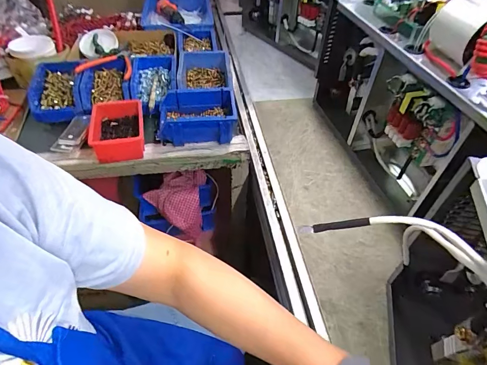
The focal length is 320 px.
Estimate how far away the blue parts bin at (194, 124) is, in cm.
67.4
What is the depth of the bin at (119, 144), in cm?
65.7
